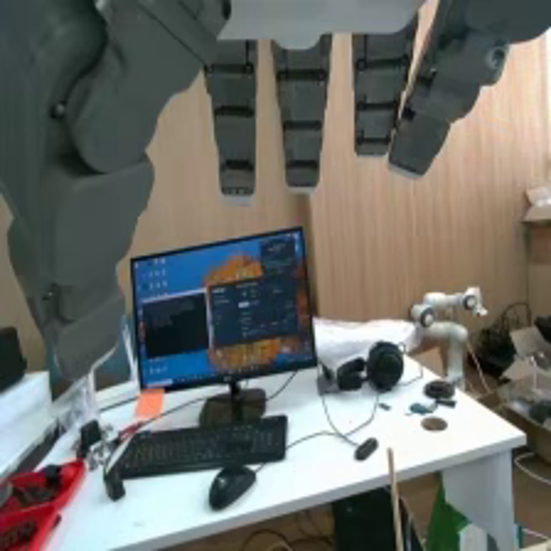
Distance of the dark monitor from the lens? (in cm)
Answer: About 103.6cm.
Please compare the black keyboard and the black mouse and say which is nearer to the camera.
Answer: The black mouse.
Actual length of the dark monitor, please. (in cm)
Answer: About 54.7cm.
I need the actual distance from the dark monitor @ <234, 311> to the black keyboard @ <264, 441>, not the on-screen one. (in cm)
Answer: About 31.6cm.
